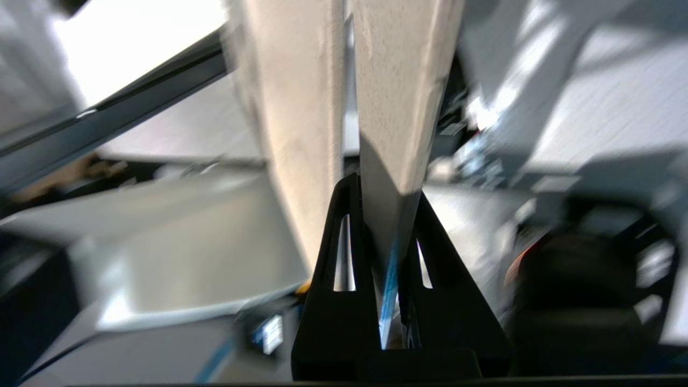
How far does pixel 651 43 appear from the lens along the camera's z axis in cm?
24.1

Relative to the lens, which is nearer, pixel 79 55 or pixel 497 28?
pixel 497 28

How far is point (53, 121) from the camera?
0.593m

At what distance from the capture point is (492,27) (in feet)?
0.917

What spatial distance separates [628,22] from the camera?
9.53 inches

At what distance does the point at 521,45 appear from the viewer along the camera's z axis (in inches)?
10.89

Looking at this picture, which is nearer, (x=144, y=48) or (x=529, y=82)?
(x=529, y=82)

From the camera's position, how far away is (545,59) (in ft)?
0.896

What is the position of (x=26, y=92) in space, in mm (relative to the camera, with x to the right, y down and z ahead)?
(-527, -166, 568)

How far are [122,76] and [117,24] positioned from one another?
0.073 metres

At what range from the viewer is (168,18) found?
1.293 ft

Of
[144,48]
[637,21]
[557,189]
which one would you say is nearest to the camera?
[637,21]

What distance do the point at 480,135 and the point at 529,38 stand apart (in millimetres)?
87

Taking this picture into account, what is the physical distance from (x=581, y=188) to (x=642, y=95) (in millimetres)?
84

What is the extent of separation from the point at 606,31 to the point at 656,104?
0.217 feet

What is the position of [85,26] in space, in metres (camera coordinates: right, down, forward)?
(-0.350, -0.225, 0.463)

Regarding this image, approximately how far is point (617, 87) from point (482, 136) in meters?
0.104

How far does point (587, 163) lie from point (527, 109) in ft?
0.226

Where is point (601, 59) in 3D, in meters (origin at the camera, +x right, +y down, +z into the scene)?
(0.193, -0.100, 0.257)

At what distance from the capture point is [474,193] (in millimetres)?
342

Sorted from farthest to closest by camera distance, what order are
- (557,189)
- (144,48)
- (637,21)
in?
(144,48)
(557,189)
(637,21)

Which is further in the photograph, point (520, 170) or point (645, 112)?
point (520, 170)

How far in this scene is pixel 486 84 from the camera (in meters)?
0.303
